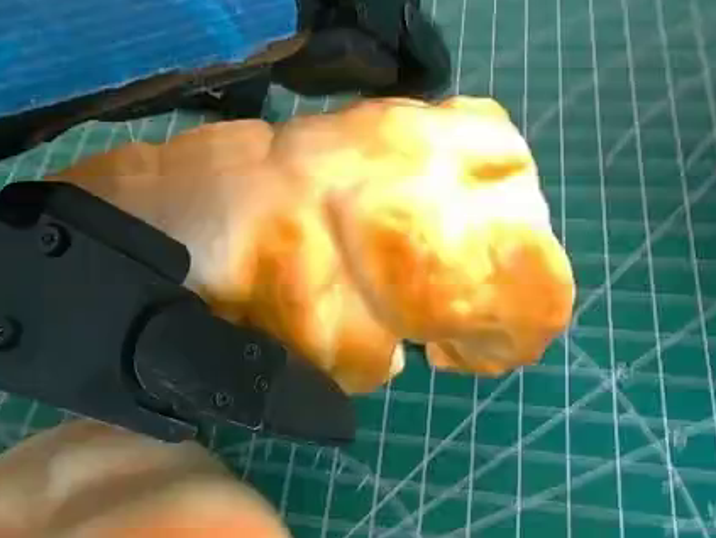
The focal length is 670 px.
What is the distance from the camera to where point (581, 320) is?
0.502ft

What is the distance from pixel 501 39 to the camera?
0.20 metres

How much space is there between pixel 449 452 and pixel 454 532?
0.051 ft

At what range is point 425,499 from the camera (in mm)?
136

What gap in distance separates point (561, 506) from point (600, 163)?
0.09 meters

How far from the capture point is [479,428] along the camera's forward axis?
14.3 cm

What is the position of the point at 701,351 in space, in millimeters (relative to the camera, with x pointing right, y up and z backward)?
(73, -17, -146)

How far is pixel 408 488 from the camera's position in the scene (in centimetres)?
13.8

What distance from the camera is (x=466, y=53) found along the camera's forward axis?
0.660ft

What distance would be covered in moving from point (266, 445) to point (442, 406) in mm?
39

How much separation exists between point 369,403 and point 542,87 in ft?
0.34

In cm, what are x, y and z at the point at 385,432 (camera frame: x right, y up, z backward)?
(0.6, -3.5, -14.4)

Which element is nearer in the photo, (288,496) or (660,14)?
(288,496)

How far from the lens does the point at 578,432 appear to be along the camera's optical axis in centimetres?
14.0

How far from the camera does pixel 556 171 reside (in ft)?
0.57

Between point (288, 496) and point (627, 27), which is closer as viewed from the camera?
point (288, 496)

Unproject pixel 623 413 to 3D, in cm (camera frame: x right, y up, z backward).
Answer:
(5.4, -3.0, -14.1)

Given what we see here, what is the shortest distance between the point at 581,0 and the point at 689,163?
2.70 inches

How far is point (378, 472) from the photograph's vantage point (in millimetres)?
140

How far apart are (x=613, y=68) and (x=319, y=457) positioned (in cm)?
13.5
